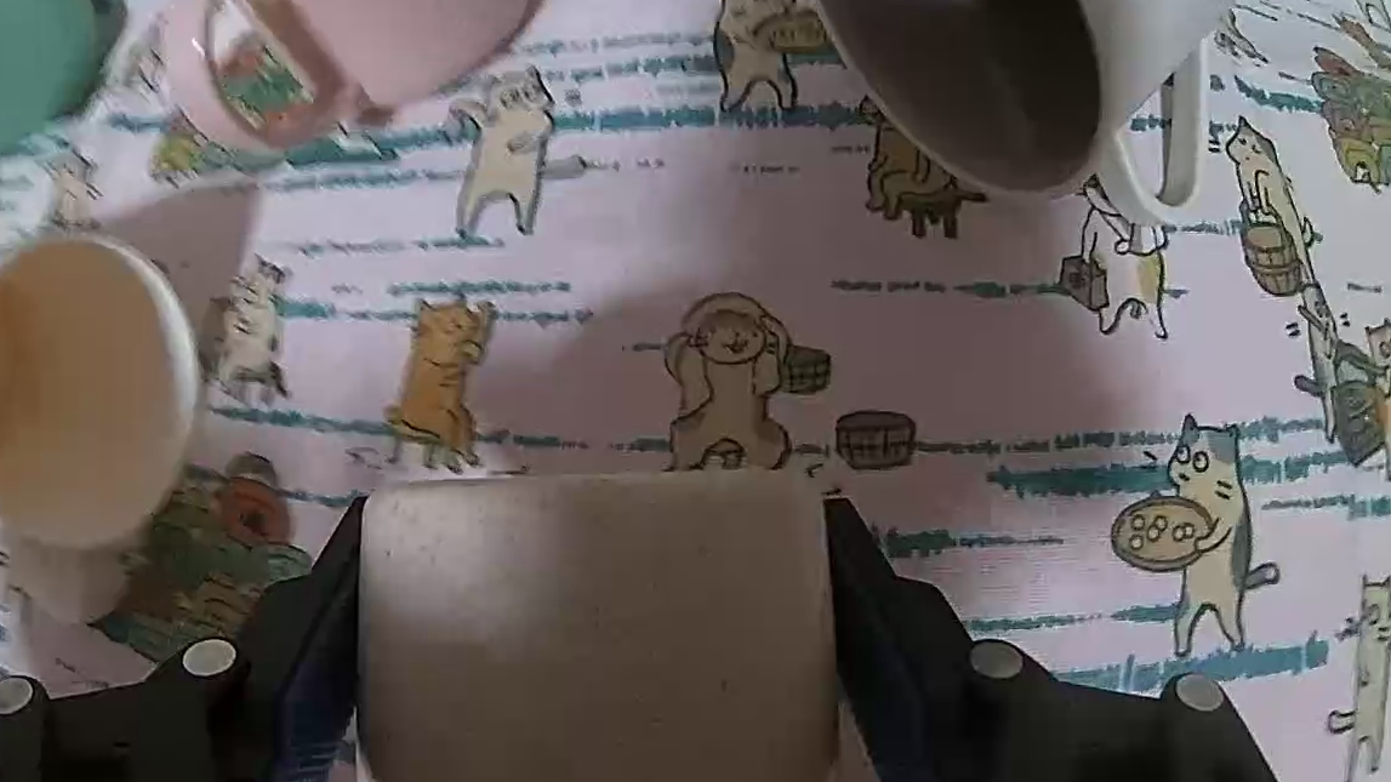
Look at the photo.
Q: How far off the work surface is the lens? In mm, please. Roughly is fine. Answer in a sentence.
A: It's 152mm up.
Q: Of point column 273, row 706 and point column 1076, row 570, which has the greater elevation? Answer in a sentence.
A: Point column 273, row 706 is higher.
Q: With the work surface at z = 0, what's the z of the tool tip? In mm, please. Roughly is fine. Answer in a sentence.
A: I'd estimate 22mm.
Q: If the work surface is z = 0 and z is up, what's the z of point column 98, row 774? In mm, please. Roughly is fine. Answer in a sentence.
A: Its height is 93mm.
